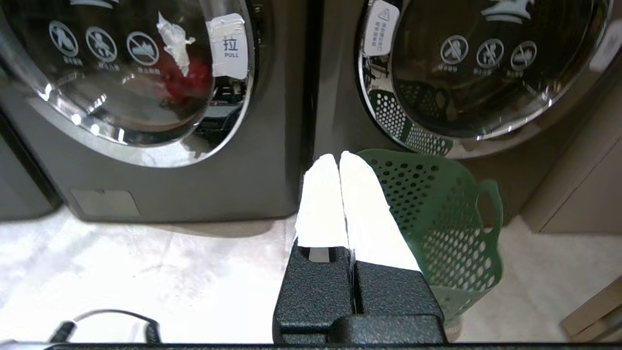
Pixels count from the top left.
Need to know the nearer one: the spot at (576, 179) or the spot at (87, 119).
Answer: spot at (87, 119)
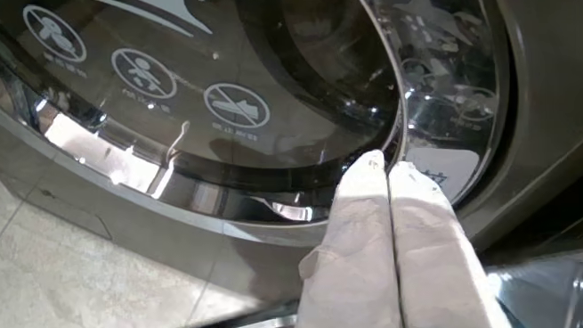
Need to know the nearer one: the spot at (62, 314) or the spot at (313, 180).
Answer: spot at (313, 180)
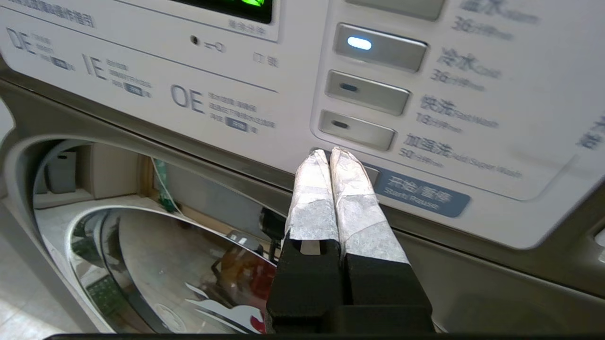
Need to know the nearer one: the spot at (455, 184) or the spot at (270, 158).
Answer: spot at (455, 184)
